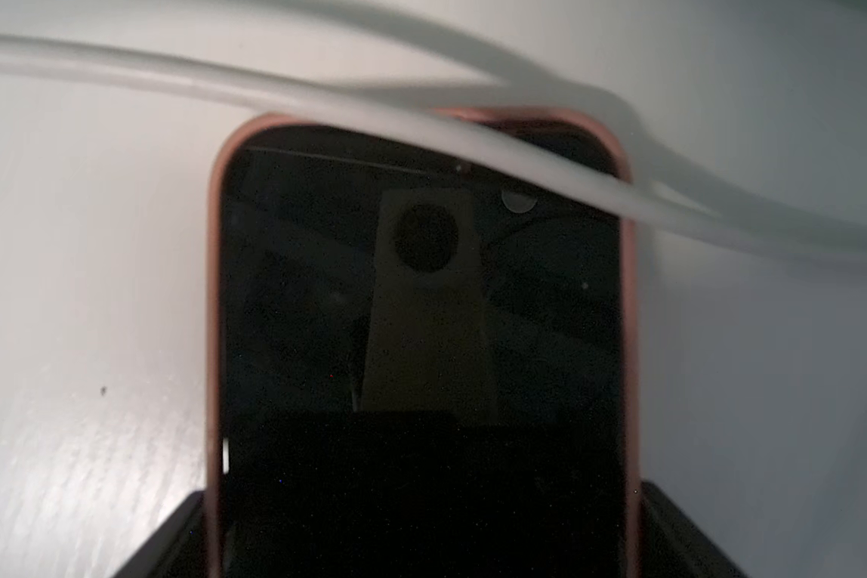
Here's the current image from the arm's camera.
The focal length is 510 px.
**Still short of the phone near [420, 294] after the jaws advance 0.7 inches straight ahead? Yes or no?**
No.

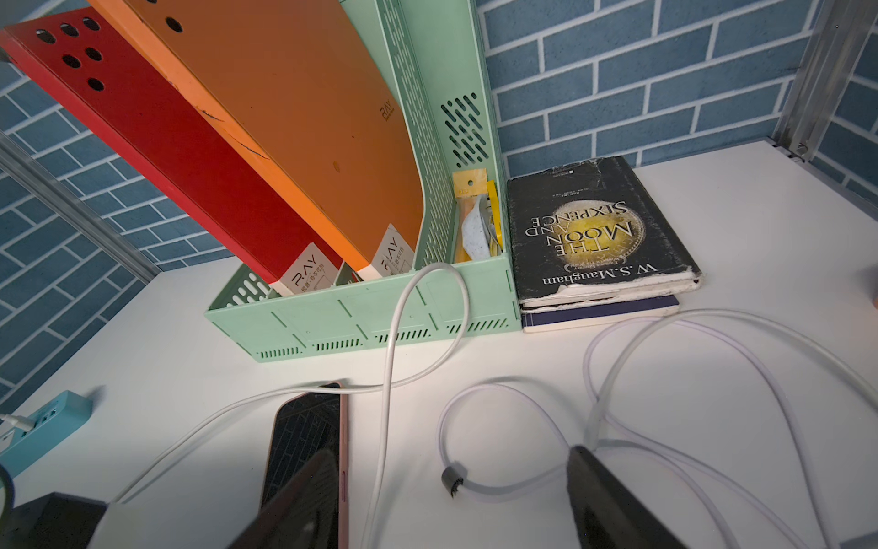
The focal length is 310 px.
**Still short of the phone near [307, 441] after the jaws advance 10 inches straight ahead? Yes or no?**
No.

